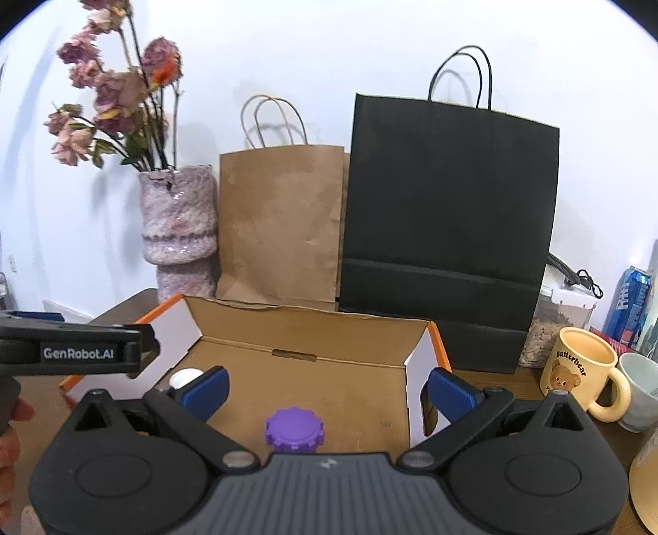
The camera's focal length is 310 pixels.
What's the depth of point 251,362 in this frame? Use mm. About 377mm
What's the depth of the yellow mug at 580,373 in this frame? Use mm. About 262mm
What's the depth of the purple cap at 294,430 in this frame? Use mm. About 253mm
